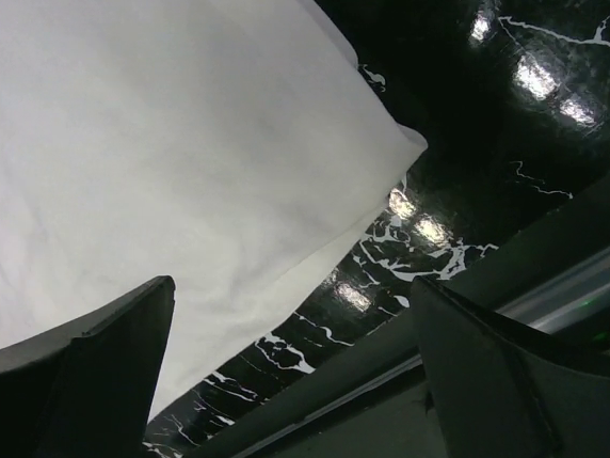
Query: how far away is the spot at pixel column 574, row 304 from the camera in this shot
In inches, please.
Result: ~7.2 in
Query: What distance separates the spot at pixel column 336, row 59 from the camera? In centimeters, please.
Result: ~14.8 cm
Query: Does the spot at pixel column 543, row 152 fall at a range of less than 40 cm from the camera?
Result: yep
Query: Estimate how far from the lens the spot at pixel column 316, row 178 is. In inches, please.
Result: ~7.0 in
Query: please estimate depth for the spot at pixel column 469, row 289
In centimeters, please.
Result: ~19.5 cm
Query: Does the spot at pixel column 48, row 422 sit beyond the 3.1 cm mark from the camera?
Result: yep
